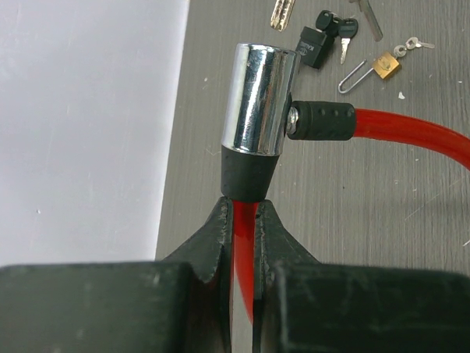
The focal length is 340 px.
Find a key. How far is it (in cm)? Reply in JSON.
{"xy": [348, 26], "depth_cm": 47.4}
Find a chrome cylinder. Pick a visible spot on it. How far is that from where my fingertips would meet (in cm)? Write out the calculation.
Where the fingertips would meet: pixel (240, 208), depth ≈ 14.9 cm
Chrome cylinder: pixel (266, 63), depth ≈ 11.8 cm
Forward = object depth − fingertip depth = 11.8 − 14.9 = -3.1 cm
Right of the fingertips ≈ 0.9 cm
Down from the fingertips ≈ -5.4 cm
Distance = √(forward² + right² + down²) = √((-3.1)² + 0.9² + (-5.4)²) = 6.3 cm
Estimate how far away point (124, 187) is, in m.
0.713
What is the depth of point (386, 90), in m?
0.424
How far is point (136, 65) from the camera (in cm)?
75.0
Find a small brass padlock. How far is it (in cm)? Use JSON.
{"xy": [385, 65], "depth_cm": 42.0}
